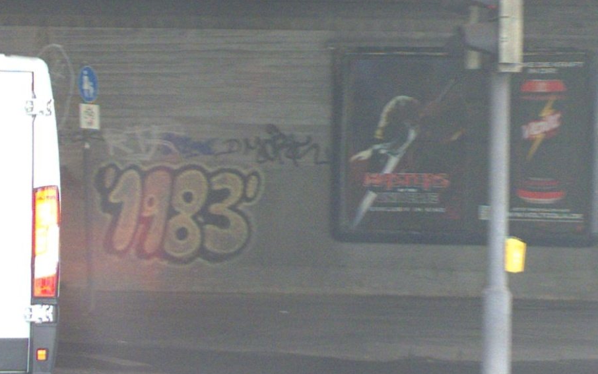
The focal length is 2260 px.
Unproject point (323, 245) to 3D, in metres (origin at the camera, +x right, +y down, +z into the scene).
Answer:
(0.36, 0.83, 32.56)

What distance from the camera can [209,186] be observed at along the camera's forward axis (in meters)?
33.0

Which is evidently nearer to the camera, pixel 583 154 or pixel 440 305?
pixel 440 305

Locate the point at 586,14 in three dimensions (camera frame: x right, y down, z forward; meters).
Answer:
(4.04, -2.41, 31.75)

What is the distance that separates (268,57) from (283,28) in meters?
0.46

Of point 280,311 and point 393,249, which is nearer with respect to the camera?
point 280,311

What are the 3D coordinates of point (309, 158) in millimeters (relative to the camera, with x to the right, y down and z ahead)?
(159, -411, 32717)

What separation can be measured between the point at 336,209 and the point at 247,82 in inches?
89.6

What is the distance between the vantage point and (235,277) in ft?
108

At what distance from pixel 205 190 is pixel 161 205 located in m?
0.72

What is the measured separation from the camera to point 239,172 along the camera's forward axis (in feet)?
108

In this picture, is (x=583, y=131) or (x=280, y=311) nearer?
(x=280, y=311)

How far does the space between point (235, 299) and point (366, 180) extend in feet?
11.7

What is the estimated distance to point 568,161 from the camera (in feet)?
104

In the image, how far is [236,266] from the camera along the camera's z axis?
108 feet

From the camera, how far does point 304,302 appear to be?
29275 millimetres

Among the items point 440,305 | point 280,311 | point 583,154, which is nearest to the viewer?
point 280,311

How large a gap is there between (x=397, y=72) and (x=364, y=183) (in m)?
1.65

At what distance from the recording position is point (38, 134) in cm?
1183

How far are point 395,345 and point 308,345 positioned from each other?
3.52 ft

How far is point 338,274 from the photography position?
3252 centimetres

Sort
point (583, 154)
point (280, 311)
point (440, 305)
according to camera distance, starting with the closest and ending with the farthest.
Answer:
point (280, 311) < point (440, 305) < point (583, 154)

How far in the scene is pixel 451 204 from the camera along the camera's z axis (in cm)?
3208
